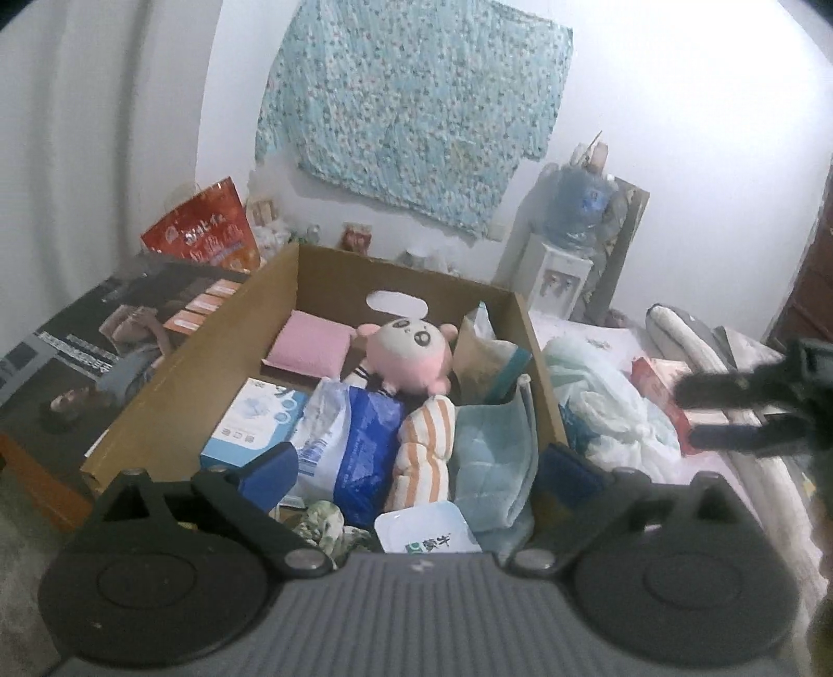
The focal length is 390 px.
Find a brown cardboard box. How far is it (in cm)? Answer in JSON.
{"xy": [155, 385], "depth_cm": 21.6}
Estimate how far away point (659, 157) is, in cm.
157.1
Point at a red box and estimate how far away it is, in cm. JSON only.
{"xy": [661, 385], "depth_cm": 52.1}
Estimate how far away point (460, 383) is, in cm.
40.5
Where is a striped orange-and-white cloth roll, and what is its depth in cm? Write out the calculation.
Location: (425, 453)
Edge pixels: (397, 452), (450, 456)
Size in pixels = sqrt((450 - 397)^2 + (456 - 452)^2) = 53 px
Actual size: about 4.5 cm
Distance from the camera = focal length * actual size / size in pixels = 390 * 4.5 / 53 = 33.1 cm
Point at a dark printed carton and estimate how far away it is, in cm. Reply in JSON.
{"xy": [93, 343], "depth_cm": 44.0}
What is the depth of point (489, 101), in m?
1.509
